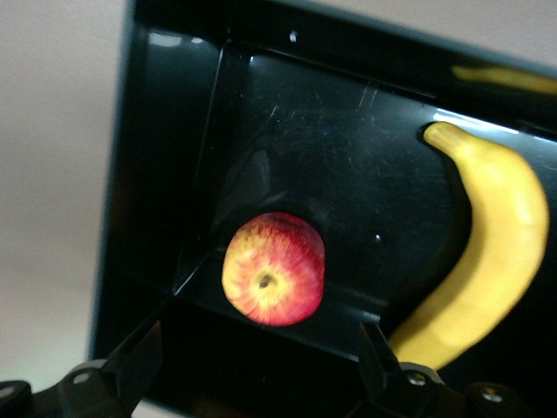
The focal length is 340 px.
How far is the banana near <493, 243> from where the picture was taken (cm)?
21.2
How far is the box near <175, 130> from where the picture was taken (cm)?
21.6
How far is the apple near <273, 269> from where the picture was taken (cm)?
20.5
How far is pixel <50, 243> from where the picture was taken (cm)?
31.3
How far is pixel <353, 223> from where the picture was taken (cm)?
25.6
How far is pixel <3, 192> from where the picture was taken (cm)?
30.5
